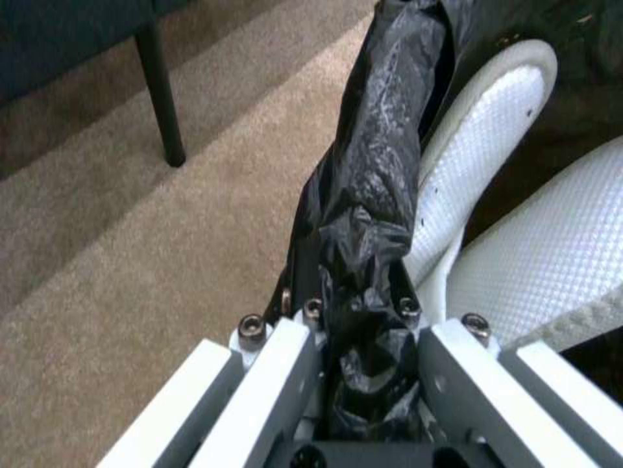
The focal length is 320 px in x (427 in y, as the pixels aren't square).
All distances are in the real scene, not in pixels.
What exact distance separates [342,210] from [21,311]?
41.2cm

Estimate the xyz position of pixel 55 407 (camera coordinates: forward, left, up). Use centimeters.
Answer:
(32.4, 26.1, -13.3)

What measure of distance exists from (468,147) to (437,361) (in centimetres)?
10.2

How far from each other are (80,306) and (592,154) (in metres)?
0.463

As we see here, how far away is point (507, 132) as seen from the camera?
15.9 cm

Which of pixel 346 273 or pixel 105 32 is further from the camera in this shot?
pixel 105 32

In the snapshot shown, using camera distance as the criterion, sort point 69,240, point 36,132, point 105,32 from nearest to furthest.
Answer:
1. point 105,32
2. point 69,240
3. point 36,132

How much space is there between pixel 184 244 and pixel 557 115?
386 mm

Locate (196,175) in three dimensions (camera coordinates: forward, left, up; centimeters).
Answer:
(44.9, 16.0, 6.2)

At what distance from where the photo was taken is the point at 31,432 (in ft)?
1.028

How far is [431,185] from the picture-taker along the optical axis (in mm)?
165

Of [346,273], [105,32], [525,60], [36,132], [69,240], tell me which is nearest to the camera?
[346,273]

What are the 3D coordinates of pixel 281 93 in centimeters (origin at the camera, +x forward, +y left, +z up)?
(53.7, 4.9, 17.8)

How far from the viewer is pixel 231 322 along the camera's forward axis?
0.387m

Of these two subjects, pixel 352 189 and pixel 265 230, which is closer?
pixel 352 189

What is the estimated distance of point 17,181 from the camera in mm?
398

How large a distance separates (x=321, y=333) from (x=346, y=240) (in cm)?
2.6

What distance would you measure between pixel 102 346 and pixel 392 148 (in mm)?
369

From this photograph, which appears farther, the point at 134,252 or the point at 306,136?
the point at 306,136

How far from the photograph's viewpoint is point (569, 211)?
15.6 cm

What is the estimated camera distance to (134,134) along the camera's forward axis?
1.485 ft

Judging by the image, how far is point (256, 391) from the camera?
0.073m

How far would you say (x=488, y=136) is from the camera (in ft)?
0.516
